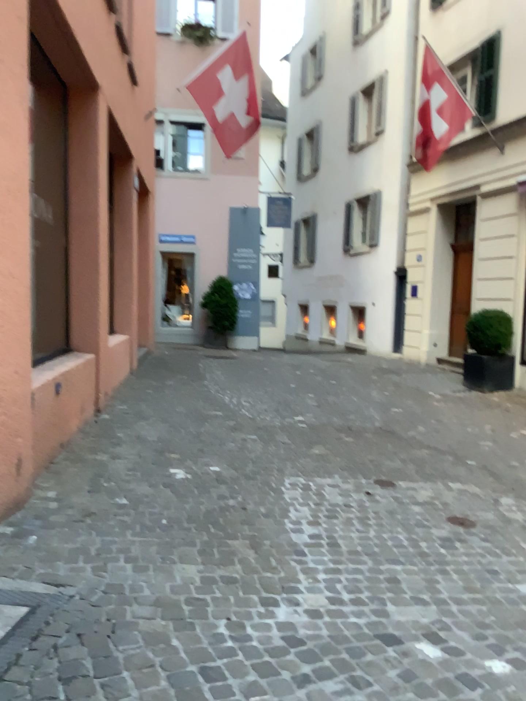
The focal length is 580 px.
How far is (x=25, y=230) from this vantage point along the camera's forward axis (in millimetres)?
3225

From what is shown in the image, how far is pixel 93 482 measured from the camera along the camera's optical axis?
3.94 m

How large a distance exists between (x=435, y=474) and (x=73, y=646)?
11.8ft

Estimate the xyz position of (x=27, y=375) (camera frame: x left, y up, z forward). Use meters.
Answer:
(1.34, -0.19, 3.32)

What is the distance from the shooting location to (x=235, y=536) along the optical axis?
328 cm

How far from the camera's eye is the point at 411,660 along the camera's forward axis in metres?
2.25

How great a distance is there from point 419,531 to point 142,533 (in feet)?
5.67

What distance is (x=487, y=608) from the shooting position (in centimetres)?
275

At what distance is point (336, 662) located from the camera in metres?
2.17

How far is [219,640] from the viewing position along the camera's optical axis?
7.30 ft

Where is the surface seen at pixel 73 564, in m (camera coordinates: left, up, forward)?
(0.89, -1.04, 2.73)

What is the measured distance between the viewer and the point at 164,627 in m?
2.27

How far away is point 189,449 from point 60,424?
110cm

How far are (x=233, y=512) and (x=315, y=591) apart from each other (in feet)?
3.40

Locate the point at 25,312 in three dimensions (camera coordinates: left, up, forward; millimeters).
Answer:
(1326, 171, 3240)

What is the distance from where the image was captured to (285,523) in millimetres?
3570

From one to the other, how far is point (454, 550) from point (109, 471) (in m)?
2.40
